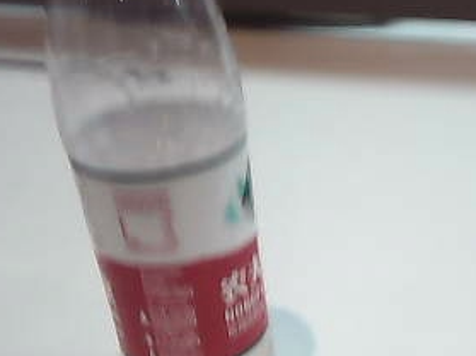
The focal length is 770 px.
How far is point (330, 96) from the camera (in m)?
0.63
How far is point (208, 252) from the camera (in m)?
0.28
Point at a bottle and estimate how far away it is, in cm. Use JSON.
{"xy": [147, 91], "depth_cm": 24.7}
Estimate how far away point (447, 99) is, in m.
0.61
